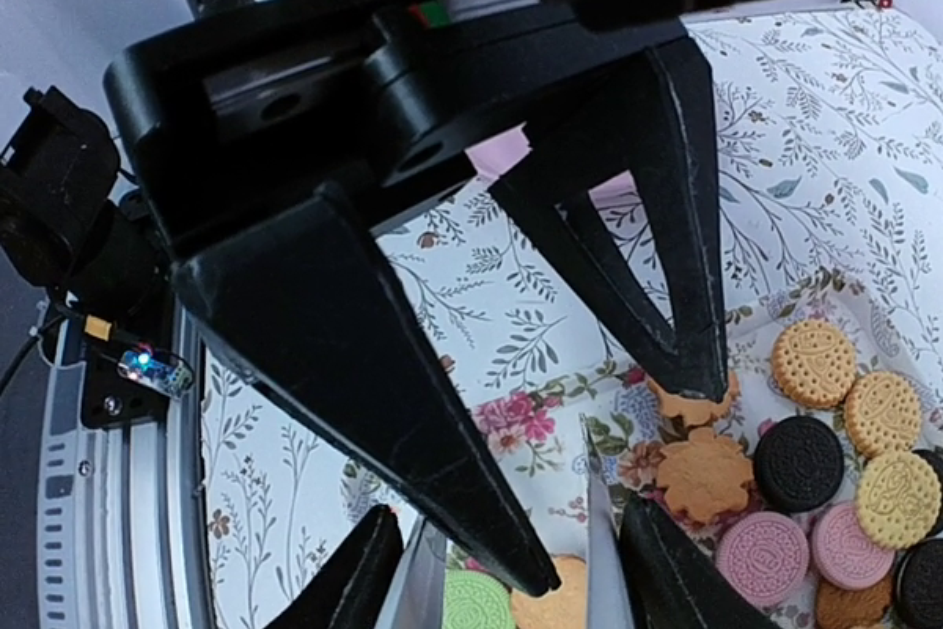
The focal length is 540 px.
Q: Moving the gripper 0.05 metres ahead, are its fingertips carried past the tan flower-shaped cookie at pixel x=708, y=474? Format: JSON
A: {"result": false}
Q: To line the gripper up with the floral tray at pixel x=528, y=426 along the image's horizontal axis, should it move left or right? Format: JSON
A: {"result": "right"}
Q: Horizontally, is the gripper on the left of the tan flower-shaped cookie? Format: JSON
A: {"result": true}
